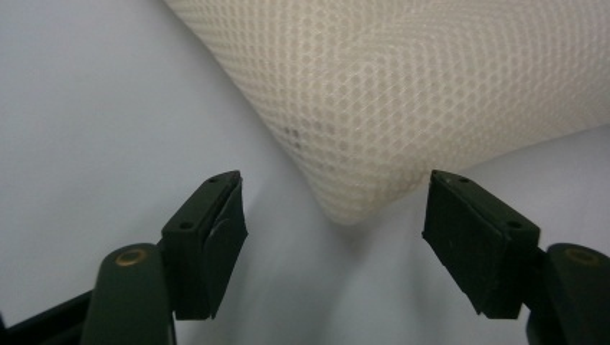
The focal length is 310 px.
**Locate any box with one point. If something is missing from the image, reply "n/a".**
n/a

**Where along the depth axis is the cloth at (402, 86), counting from the camera, in centimetres? Roughly is fine. If something is missing from the image, reply "n/a".**
10 centimeters

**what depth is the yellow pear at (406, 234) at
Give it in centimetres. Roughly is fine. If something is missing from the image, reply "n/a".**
n/a

